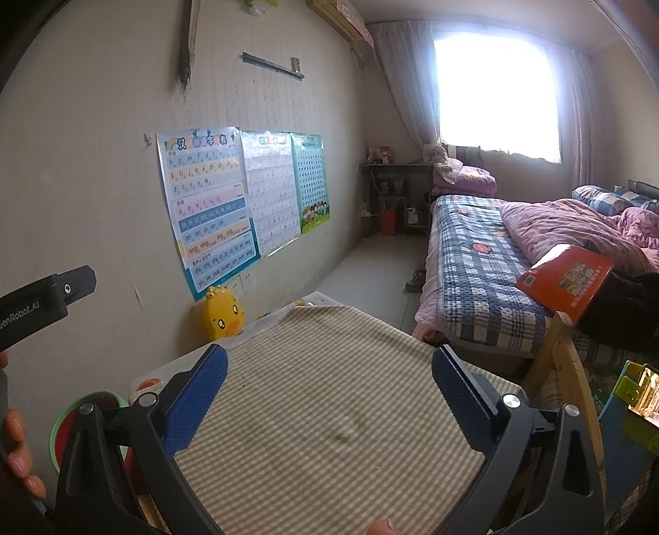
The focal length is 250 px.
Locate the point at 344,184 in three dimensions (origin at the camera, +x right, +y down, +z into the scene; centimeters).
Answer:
(11.3, -74.8, 194.2)

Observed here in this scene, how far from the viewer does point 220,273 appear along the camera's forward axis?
0.913 m

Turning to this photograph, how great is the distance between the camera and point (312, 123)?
1375 millimetres

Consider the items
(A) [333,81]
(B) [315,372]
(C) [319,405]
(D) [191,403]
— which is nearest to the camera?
(D) [191,403]

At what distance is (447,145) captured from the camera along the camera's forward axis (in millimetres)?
2130

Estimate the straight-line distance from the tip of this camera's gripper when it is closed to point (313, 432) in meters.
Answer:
0.266

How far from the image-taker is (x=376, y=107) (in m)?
2.243

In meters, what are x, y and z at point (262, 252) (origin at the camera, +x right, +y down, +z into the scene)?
(-0.312, -0.120, 1.137)

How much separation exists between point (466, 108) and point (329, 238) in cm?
205.1

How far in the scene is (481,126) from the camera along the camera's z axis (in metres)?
1.944

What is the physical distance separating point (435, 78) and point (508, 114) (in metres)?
0.868

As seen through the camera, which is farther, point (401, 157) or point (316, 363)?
point (401, 157)

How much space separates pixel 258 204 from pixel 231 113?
42.7cm

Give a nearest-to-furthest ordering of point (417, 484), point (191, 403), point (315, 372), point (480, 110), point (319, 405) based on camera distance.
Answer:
point (191, 403), point (417, 484), point (319, 405), point (315, 372), point (480, 110)

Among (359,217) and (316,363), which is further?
(359,217)

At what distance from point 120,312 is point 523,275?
3.633ft

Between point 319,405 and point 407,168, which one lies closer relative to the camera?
point 319,405

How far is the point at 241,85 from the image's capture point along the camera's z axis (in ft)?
2.631

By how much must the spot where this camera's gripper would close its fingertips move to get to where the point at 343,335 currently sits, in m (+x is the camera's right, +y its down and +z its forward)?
(0.026, 0.082, 0.382)

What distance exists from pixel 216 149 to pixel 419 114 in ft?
7.094

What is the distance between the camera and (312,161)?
144.9 centimetres

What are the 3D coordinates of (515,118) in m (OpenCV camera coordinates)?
(1.948, -1.687, 1.726)

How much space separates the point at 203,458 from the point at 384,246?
218.0 centimetres

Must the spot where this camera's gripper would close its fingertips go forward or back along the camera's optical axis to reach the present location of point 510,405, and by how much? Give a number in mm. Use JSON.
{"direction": "back", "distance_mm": 71}

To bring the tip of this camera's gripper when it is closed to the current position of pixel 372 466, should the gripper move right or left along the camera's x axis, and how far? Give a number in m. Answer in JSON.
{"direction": "right", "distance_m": 0.053}

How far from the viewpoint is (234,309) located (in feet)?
2.943

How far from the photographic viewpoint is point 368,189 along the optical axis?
96.06 inches
